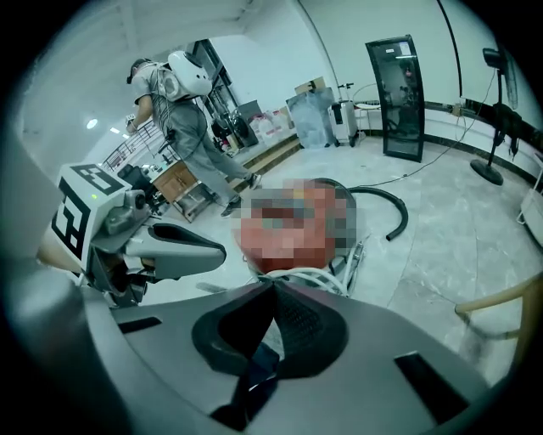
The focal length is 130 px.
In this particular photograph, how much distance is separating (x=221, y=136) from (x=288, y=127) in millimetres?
3848

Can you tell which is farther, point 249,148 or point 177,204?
point 249,148

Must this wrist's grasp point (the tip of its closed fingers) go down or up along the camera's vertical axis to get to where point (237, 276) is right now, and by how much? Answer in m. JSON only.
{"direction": "down", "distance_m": 0.296}

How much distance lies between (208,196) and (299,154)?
151.0 centimetres

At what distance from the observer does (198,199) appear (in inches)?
69.00

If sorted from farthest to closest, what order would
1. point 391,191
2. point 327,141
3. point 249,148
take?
1. point 249,148
2. point 327,141
3. point 391,191

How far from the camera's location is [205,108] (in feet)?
13.960

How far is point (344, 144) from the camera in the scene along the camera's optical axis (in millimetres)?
1451

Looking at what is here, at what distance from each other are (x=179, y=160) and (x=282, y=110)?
2083mm

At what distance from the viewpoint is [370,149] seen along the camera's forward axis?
3.834ft

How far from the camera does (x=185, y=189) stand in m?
1.445

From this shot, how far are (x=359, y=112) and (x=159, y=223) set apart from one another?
7.710ft

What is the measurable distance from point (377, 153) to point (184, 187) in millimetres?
2305

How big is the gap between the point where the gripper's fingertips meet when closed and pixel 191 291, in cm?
103.0

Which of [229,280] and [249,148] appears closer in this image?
[229,280]

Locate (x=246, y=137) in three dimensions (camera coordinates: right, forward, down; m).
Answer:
(-0.623, 2.556, -1.858)

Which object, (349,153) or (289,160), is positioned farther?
(289,160)

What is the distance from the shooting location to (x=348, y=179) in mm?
957

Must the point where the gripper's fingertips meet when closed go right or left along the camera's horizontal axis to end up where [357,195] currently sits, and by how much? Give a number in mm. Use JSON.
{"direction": "right", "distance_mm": 588}

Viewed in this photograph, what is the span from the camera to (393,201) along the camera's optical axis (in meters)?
0.619

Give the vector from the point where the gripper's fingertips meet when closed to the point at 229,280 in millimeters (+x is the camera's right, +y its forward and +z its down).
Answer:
(-271, 624, 327)

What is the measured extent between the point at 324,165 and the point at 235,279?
135.5cm

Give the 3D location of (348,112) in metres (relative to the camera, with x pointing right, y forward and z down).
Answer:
(0.868, 1.114, -1.257)

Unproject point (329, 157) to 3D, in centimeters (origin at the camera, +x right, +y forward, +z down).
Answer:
(65.7, 136.3, -73.8)

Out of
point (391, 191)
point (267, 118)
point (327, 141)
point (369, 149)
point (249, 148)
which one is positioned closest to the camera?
point (391, 191)

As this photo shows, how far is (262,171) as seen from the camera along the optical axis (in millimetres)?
1735

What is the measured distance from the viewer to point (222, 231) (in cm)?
113.9
